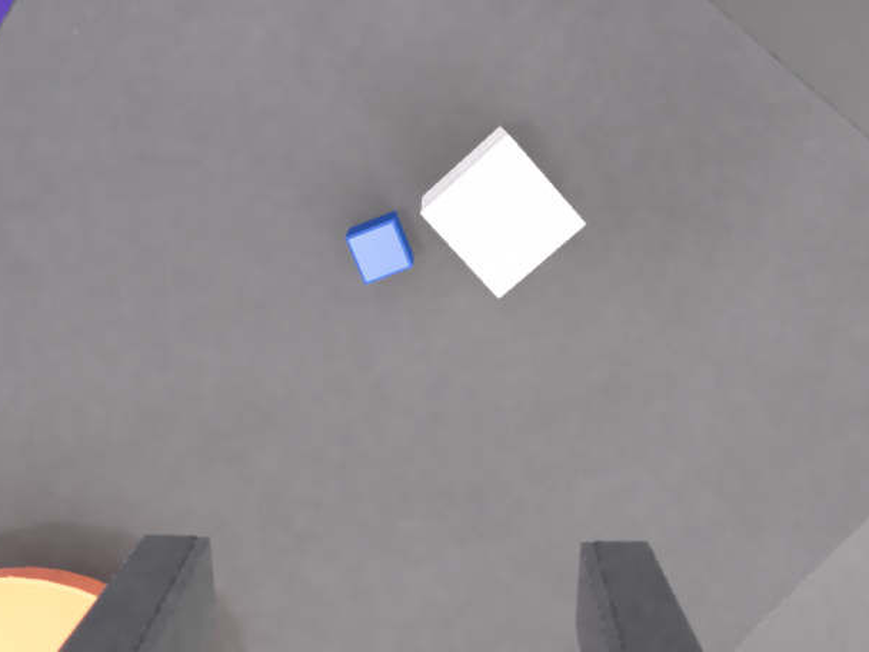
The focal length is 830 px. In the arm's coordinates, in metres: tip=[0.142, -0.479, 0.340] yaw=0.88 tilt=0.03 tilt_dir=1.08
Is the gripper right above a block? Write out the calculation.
Block: pixel (379, 248)
Where the gripper would land: (420, 238)
Error right in the image ≈ -0.018 m
Error up in the image ≈ 0.000 m
Image right, in the arm's axes = (cos(yaw), sin(yaw)) = (cos(0.88), sin(0.88)) = (0.637, 0.771)
Image up, in the arm's axes = (-sin(yaw), cos(yaw)) = (-0.771, 0.637)
Move = error right × image right + error up × image up = -0.018 × (0.637, 0.771) + 0.000 × (-0.771, 0.637) = (-0.011, -0.014) m
New position = tip + move = (0.142, -0.479) + (-0.011, -0.014) = (0.131, -0.493) m
Distance to move = √((-0.011)² + (-0.014)²) = 0.018 m
Lined up (within 0.02 m)? 0.018 < 0.02, so yes
